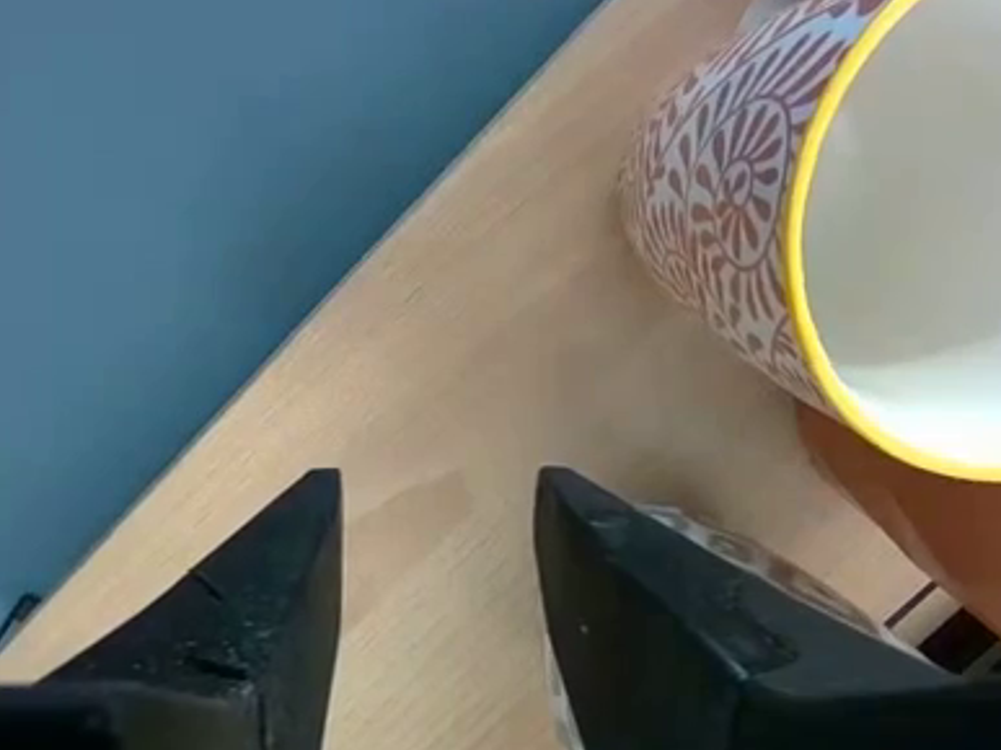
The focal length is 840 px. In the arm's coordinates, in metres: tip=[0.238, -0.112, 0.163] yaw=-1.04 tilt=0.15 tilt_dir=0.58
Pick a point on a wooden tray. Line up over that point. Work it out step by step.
Wooden tray: pixel (409, 453)
Spot straight below the gripper: (424, 344)
Offset right in the picture ~ -0.003 m
Offset up in the picture ~ -0.032 m
Picture right, in the arm's axes = (cos(yaw), sin(yaw)) = (cos(-1.04), sin(-1.04)) = (0.506, -0.862)
Picture up, in the arm's axes = (-sin(yaw), cos(yaw)) = (0.862, 0.506)
Move = offset right * picture right + offset up * picture up = -0.003 * (0.506, -0.862) + (-0.032) * (0.862, 0.506) = (-0.029, -0.014) m
New position = tip + move = (0.238, -0.112) + (-0.029, -0.014) = (0.209, -0.126) m
Length of the move = sqrt((-0.029)**2 + (-0.014)**2) = 0.032 m
Lined up already (within 0.02 m)? 0.032 >= 0.02, so no
